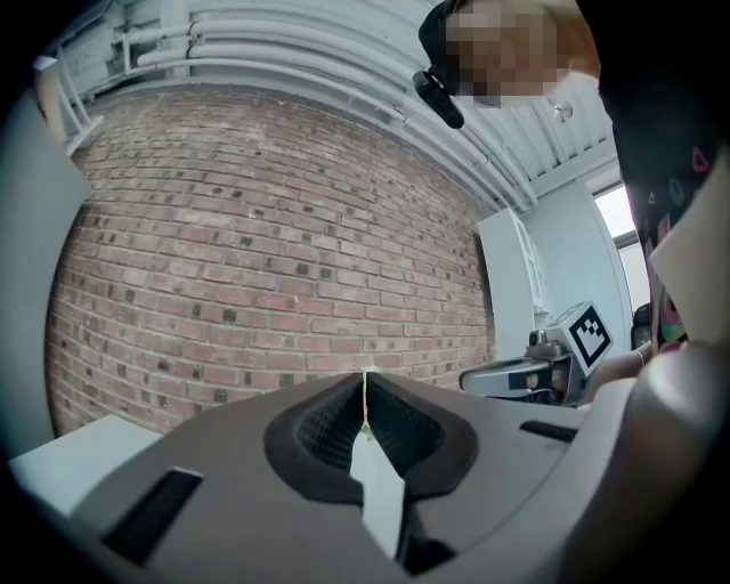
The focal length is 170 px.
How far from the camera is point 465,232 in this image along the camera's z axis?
44.47 inches

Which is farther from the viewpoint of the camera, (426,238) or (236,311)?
(426,238)

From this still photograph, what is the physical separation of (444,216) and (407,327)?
81.1cm

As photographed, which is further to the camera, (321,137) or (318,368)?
(321,137)

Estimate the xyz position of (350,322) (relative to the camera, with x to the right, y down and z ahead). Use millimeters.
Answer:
(-47, 116, 598)

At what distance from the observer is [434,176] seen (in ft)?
3.74

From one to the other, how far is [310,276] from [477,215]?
1.56m

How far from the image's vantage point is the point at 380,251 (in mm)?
724

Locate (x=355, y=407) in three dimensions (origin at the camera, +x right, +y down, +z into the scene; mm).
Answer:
(-5, 70, 89)

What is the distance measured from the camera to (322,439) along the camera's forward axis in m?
0.06

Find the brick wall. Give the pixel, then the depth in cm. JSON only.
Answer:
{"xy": [262, 264], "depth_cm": 50.3}

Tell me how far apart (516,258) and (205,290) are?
149.2 cm

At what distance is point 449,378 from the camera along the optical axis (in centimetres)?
76.2

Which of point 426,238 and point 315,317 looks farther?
point 426,238

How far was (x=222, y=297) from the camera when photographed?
42.8 cm

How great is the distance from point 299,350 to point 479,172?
79.61 inches

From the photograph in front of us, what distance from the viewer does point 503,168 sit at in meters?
1.19

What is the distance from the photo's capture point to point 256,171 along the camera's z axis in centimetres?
54.2
